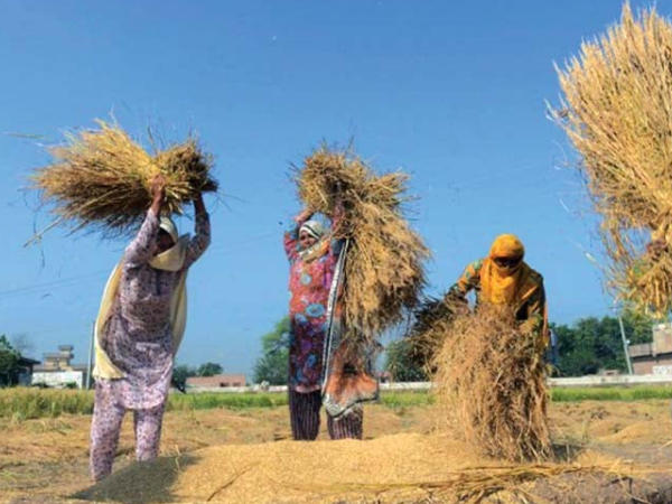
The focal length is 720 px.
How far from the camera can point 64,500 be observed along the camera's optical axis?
113 inches

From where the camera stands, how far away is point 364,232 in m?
4.43

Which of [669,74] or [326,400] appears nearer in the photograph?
[669,74]

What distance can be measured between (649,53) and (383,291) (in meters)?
1.90

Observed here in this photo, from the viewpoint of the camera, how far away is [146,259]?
4.28m

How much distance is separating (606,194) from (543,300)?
774 mm

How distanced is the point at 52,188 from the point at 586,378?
33972mm

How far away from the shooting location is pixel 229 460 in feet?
11.6

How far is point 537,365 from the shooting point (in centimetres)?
373

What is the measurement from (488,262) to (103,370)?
2.35 meters

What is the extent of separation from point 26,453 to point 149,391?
4.21 metres

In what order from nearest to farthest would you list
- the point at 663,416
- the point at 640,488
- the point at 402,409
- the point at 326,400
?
the point at 640,488 < the point at 326,400 < the point at 663,416 < the point at 402,409

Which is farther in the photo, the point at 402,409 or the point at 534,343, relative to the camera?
the point at 402,409

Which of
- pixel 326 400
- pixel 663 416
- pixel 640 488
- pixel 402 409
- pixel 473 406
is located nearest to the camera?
pixel 640 488

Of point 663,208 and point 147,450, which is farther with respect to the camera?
point 147,450

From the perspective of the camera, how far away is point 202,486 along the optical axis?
11.0 feet

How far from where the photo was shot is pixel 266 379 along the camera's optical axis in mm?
57575

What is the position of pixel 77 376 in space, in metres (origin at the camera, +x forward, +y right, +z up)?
(64.54, -23.11, -11.18)

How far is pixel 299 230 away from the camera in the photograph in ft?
15.9

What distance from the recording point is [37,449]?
25.6 feet

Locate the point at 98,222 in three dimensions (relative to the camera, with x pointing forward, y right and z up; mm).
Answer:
(4630, -1528, 190)

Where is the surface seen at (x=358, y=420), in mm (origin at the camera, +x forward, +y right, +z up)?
(4400, 139, -1025)

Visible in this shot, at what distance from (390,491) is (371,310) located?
1460 millimetres
